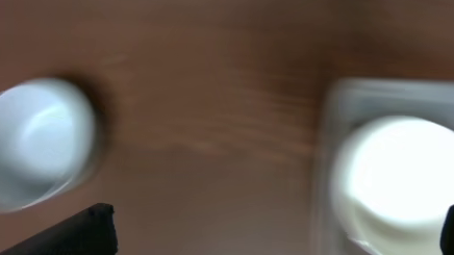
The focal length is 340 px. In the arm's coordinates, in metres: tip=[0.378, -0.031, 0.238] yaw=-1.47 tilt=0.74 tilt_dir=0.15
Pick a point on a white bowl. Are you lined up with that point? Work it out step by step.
White bowl: at (27, 134)
Spot straight below the gripper: (284, 208)
Gap right in the picture ≈ -0.282 m
Gap up in the picture ≈ 0.073 m
Picture right, in the arm's axes = (cos(yaw), sin(yaw)) = (cos(-1.47), sin(-1.47)) = (0.101, -0.995)
Picture up, in the arm's axes = (-sin(yaw), cos(yaw)) = (0.995, 0.101)
Move = gap right · picture right + gap up · picture up = -0.282 · (0.101, -0.995) + 0.073 · (0.995, 0.101) = (0.044, 0.288) m
New position = tip + move = (0.378, -0.031) + (0.044, 0.288) = (0.422, 0.257) m
Distance to move = √(0.044² + 0.288²) = 0.291 m
Lined up (within 0.02 m)? 0.291 ≥ 0.02, so no
